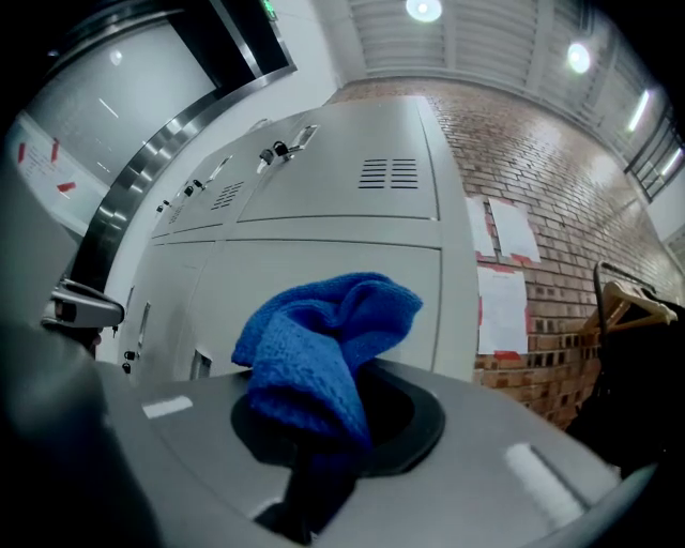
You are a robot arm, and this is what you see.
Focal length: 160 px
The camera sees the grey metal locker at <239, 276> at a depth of 16.5 centimetres.
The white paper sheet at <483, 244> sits 51.3 centimetres from the camera.
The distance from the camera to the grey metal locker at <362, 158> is 19.2 centimetres.
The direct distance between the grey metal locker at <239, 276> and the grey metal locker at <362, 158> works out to 21.6 centimetres.
